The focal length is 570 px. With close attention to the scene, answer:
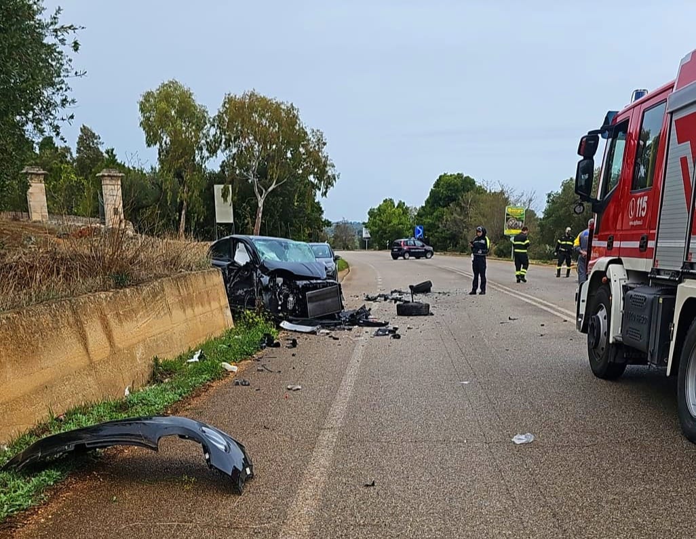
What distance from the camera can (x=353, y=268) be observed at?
33594 millimetres

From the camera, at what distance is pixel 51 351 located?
15.4 feet

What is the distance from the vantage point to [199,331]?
808 cm

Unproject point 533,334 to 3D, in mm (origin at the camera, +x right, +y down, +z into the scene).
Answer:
(3145, 1104, 9594)

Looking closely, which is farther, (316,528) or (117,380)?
(117,380)

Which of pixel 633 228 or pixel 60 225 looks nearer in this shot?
pixel 633 228

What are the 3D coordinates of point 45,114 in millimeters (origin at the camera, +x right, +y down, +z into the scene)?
(-7145, -3657, 13383)

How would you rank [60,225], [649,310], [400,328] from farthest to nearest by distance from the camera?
1. [400,328]
2. [60,225]
3. [649,310]

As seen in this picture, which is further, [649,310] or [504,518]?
[649,310]

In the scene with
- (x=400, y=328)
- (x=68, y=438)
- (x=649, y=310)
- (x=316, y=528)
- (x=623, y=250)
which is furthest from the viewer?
(x=400, y=328)

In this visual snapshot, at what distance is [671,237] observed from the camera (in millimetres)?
4953

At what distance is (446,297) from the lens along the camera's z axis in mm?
15773

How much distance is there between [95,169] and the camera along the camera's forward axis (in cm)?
4891

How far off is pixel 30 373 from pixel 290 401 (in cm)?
237

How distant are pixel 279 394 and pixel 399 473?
2367mm

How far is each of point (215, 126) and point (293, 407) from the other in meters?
39.8

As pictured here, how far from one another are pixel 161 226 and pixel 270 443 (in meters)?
5.90

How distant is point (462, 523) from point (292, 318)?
24.8 ft

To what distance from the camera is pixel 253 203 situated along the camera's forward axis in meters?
44.2

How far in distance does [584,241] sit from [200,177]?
108ft

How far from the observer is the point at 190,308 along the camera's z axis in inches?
311

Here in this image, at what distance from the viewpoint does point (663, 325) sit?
16.1 feet

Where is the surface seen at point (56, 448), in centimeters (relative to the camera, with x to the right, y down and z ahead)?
(-196, 120, 380)
